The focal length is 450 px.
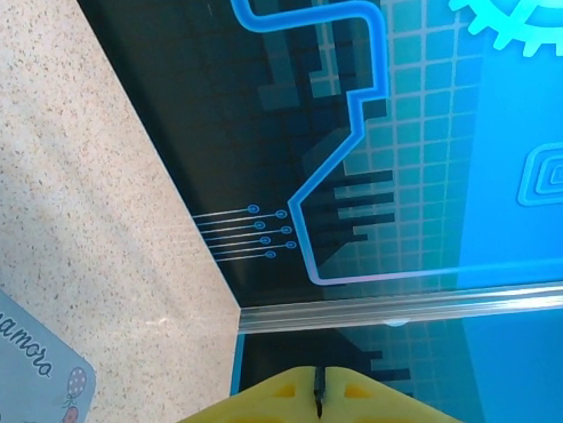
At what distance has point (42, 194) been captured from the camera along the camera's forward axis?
36.9 centimetres

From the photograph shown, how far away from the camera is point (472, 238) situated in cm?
70.5

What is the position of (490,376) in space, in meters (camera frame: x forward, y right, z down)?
(0.709, 0.351, 0.277)

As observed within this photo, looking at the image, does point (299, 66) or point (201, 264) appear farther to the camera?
point (201, 264)

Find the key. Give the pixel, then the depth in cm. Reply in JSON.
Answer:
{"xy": [316, 385], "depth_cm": 8.0}

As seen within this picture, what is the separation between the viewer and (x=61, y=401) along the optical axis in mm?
251

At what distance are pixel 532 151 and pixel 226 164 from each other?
1.361 ft

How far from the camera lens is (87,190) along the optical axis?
1.404 ft

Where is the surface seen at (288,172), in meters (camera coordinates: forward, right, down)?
(0.626, 0.010, -0.055)

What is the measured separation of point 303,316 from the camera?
0.852 meters

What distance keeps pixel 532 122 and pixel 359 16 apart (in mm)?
267

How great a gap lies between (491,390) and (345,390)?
0.748 meters

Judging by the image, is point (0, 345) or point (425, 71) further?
point (425, 71)

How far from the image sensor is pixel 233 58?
509 mm

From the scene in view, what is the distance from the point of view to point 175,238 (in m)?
0.599

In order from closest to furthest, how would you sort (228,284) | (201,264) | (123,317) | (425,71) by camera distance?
1. (123,317)
2. (425,71)
3. (201,264)
4. (228,284)

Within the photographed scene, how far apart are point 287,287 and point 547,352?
465 millimetres

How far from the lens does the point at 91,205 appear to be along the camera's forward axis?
431 millimetres
